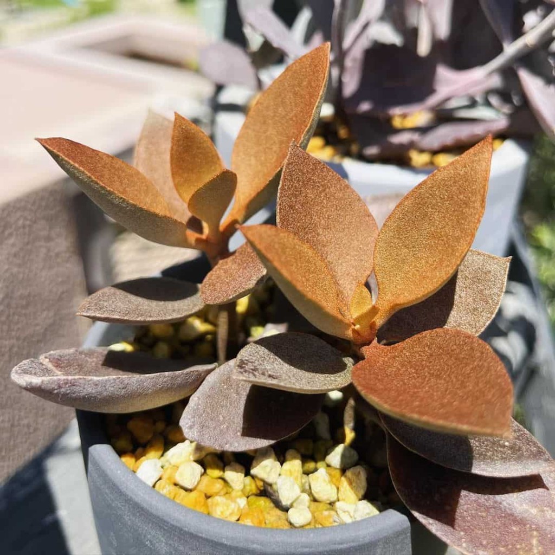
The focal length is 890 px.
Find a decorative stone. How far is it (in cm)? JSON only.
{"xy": [353, 484], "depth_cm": 23.8}
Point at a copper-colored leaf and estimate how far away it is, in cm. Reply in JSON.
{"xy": [108, 379], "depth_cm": 21.1}
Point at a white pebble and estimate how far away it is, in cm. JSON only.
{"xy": [266, 465], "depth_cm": 23.9}
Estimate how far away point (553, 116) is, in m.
0.309
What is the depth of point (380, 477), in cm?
24.2
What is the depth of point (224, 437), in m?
0.217
